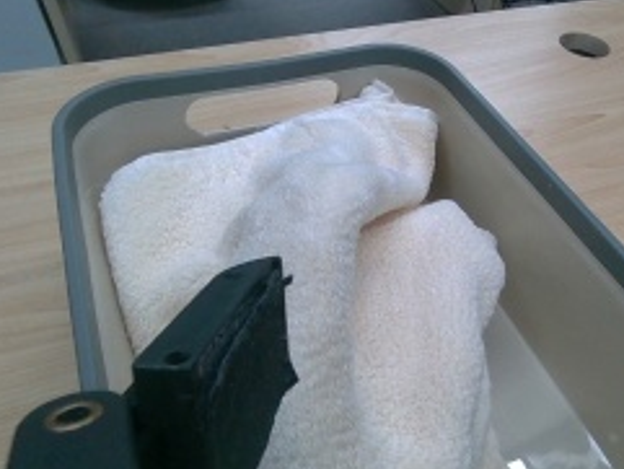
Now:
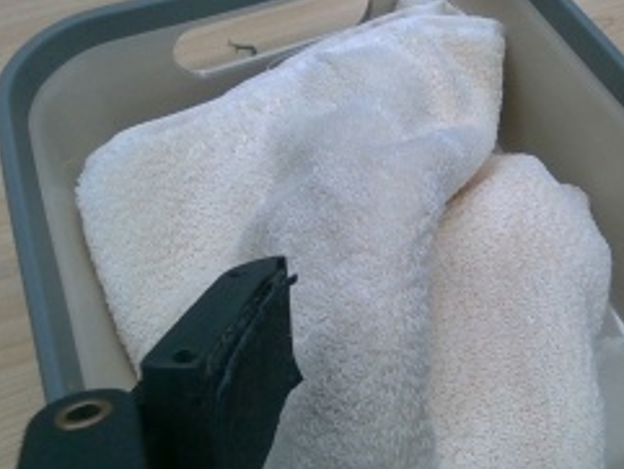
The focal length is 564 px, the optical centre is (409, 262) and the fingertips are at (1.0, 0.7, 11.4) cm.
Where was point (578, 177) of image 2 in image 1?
[491, 227]
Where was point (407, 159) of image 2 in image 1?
[350, 169]
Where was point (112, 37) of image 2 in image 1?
[143, 97]
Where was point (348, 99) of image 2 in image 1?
[314, 147]
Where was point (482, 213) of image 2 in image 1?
[407, 229]
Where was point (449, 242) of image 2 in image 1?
[380, 245]
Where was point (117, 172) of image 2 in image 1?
[136, 182]
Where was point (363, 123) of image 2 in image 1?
[323, 155]
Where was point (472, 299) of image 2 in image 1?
[394, 283]
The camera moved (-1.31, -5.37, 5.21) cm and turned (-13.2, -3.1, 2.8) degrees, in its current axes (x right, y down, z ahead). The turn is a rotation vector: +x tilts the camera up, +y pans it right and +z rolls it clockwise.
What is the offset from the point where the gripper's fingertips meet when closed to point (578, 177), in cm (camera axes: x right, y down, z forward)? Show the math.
Match in image 1: (491, 227)
Lens distortion: small
Corrected for the turn = (491, 227) rotated by (13.2, 3.1, -2.8) degrees = (522, 86)
Disparity in y = 86 - 177 = -91 px
Pixels from centre = 86 - 262 = -176 px
Depth = (focal length * move down - pixels from centre * move ahead) / disparity = (564 * (-5.37) - (-176) * 5.21) / (-91) = (-3028.68 - (-916.96)) / (-91) = -2111.72 / (-91) = 23.2 cm
Right of the camera = (x - centre x) * depth / focal length = (578 - 409) * 23.2 / 564 = 7.0 cm
Down from the camera = (y - centre y) * depth / focal length = (177 - 262) * 23.2 / 564 = -3.5 cm
From the fingertips = (right, down, depth) - fingertips = (7.0, -3.5, 23.2) - (1.0, 0.7, 11.4) = (6.0, -4.2, 11.8) cm
Between the fingers? no
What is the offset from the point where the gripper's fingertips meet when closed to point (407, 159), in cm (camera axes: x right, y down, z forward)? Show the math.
Match in image 1: (350, 169)
Lens distortion: small
Corrected for the turn = (350, 169) rotated by (13.2, 3.1, -2.8) degrees = (370, 31)
Disparity in y = 31 - 159 = -128 px
Pixels from centre = 31 - 262 = -231 px
Depth = (focal length * move down - pixels from centre * move ahead) / disparity = (564 * (-5.37) - (-231) * 5.21) / (-128) = (-3028.68 - (-1203.51)) / (-128) = -1825.17 / (-128) = 14.3 cm
Right of the camera = (x - centre x) * depth / focal length = (407 - 409) * 14.3 / 564 = -0.1 cm
Down from the camera = (y - centre y) * depth / focal length = (159 - 262) * 14.3 / 564 = -2.6 cm
From the fingertips = (right, down, depth) - fingertips = (-0.1, -2.6, 14.3) - (1.0, 0.7, 11.4) = (-1.1, -3.3, 2.9) cm
Between the fingers? no
